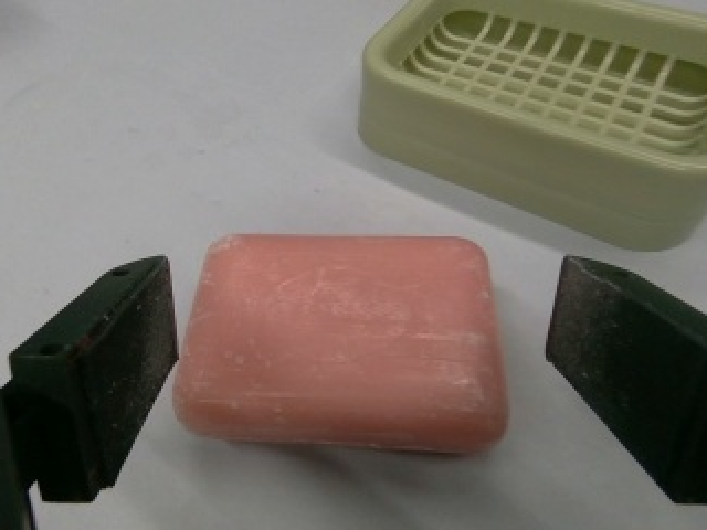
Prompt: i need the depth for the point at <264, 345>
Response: 4.4 in

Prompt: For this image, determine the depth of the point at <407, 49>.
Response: 7.3 in

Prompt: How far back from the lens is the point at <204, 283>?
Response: 4.8 in

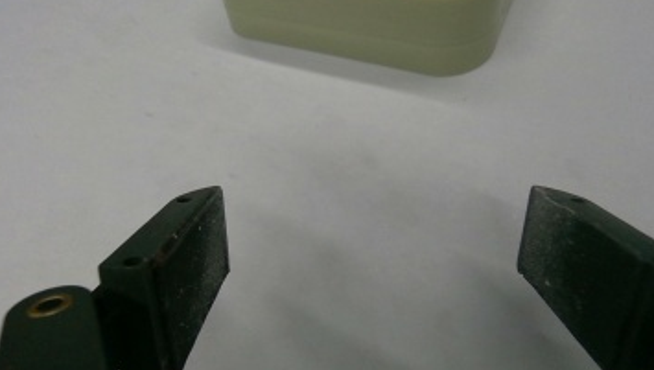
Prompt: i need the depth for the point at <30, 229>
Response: 5.8 in

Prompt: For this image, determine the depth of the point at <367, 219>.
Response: 5.0 in

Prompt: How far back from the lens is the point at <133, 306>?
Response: 2.6 in

